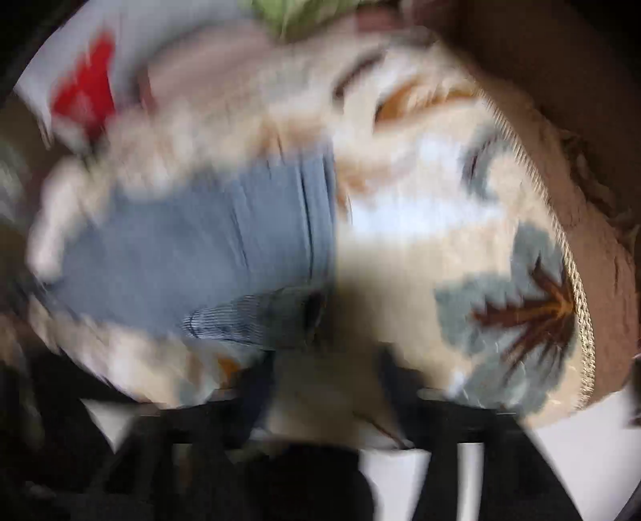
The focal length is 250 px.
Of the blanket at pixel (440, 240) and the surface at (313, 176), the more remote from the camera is the surface at (313, 176).
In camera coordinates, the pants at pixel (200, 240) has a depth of 21.0 cm.
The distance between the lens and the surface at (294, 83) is 30.7 cm.
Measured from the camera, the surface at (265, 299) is 16.8 cm away.
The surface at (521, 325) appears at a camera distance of 12.1 cm.
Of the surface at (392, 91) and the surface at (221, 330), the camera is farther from the surface at (392, 91).
